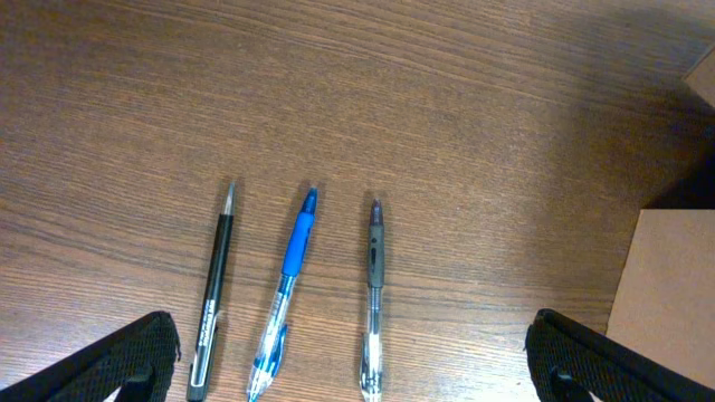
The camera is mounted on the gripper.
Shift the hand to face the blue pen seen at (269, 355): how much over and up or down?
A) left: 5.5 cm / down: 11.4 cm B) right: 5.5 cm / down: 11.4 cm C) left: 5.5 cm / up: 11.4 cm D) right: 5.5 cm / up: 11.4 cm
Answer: A
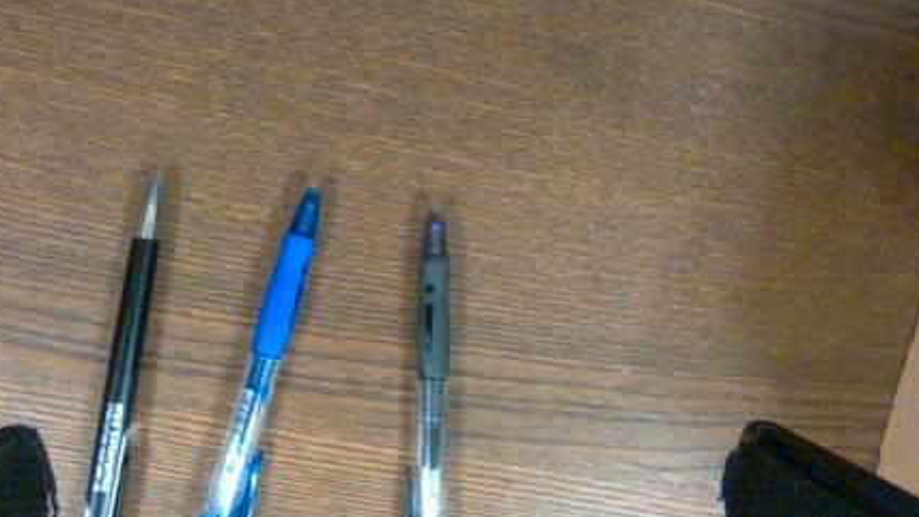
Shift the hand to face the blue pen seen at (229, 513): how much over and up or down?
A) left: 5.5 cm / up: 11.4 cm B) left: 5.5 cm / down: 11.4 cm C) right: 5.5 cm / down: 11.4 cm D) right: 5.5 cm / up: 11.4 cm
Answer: B
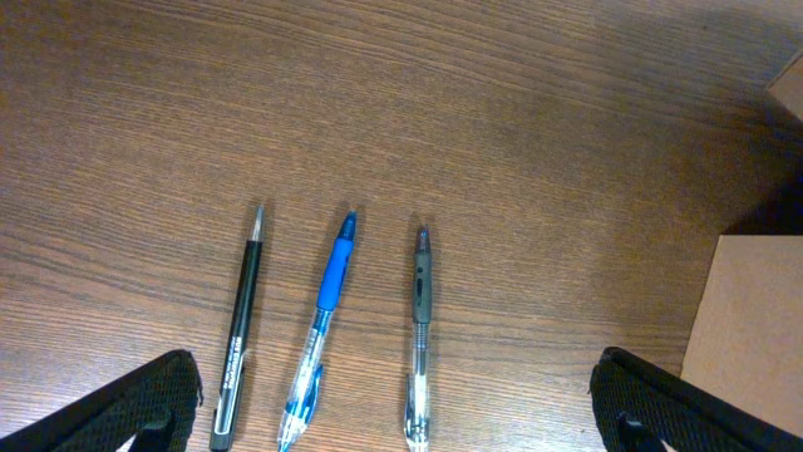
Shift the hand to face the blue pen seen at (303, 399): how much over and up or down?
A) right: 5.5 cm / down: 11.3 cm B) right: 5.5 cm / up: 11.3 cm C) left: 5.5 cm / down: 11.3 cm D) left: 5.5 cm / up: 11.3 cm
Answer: C
